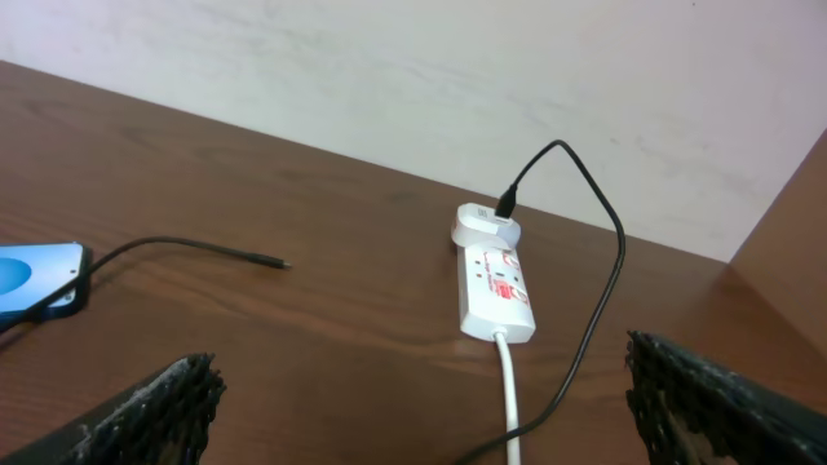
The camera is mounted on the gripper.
Prompt: Give the horizontal offset in the image from the fingertips to the phone.
A: 10.0 in to the left
B: 10.0 in to the right
Response: A

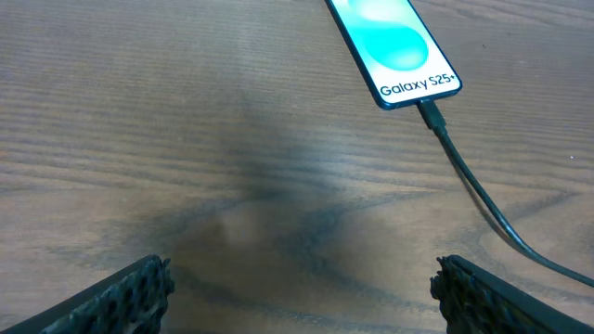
Prompt: Give the horizontal offset in the image from the fingertips to the Galaxy phone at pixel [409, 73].
A: 3.5 in to the left
B: 3.5 in to the right
Response: B

